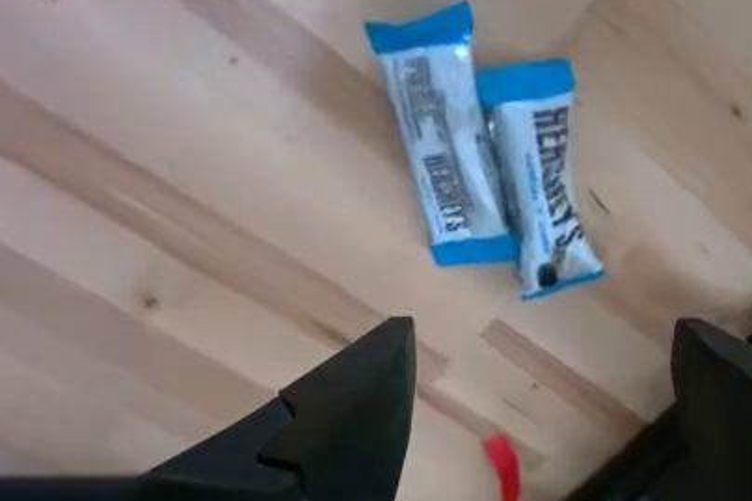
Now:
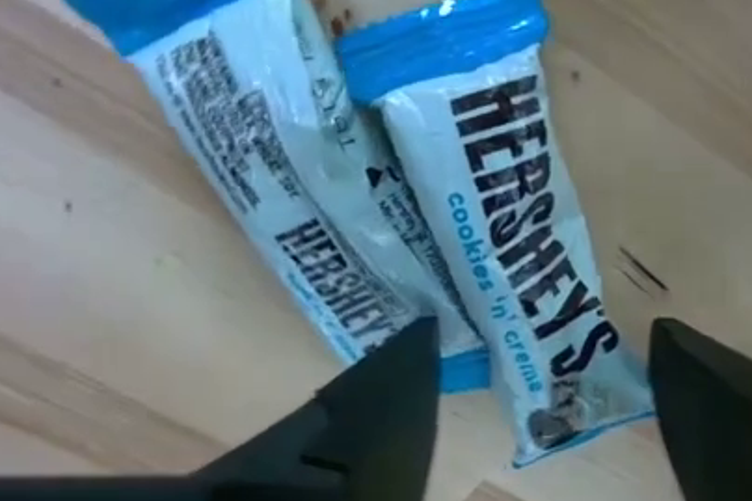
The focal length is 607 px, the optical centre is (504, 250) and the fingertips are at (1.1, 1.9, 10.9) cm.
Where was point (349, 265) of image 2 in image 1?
[454, 180]
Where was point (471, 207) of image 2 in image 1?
[535, 161]
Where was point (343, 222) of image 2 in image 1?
[461, 157]
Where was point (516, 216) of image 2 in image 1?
[552, 169]
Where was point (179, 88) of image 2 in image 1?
[401, 78]
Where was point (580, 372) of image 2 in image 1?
[566, 247]
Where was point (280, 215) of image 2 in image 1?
[431, 147]
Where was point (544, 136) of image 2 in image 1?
[567, 134]
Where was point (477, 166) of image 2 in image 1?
[540, 143]
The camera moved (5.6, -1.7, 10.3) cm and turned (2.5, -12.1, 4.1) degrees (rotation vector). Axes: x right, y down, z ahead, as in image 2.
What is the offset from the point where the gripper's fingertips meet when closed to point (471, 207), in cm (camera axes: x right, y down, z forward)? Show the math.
Match in image 1: (535, 161)
Lens distortion: small
With the camera's turn undone = (535, 161) rotated by (-2.5, 12.1, -4.1) degrees = (660, 179)
Shift in x = 660 - 471 = 189 px
Pixels from centre = 660 - 504 = 156 px
Depth = (focal length * move right - pixels from centre * move ahead) / shift = (607 * 5.6 - 156 * 10.3) / 189 = (3399.2 - 1606.8) / 189 = 1792.4 / 189 = 9.5 cm
Right of the camera = (x - centre x) * depth / focal length = (471 - 504) * 9.5 / 607 = -0.5 cm
Down from the camera = (y - centre y) * depth / focal length = (207 - 250) * 9.5 / 607 = -0.7 cm
Offset = (right, down, depth) - fingertips = (-0.5, -0.7, 9.5) - (1.1, 1.9, 10.9) = (-1.6, -2.6, -1.4) cm
Between the fingers? no
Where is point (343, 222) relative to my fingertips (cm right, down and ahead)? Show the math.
Match in image 1: (461, 157)
Lens distortion: small
With the camera's turn undone = (461, 157) rotated by (-2.5, 12.1, -4.1) degrees = (584, 182)
Shift in x = 584 - 343 = 241 px
Pixels from centre = 584 - 504 = 80 px
Depth = (focal length * move right - pixels from centre * move ahead) / shift = (607 * 5.6 - 80 * 10.3) / 241 = (3399.2 - 824) / 241 = 2575.2 / 241 = 10.7 cm
Right of the camera = (x - centre x) * depth / focal length = (343 - 504) * 10.7 / 607 = -2.8 cm
Down from the camera = (y - centre y) * depth / focal length = (222 - 250) * 10.7 / 607 = -0.5 cm
Offset = (right, down, depth) - fingertips = (-2.8, -0.5, 10.7) - (1.1, 1.9, 10.9) = (-3.9, -2.4, -0.2) cm
Between the fingers? no
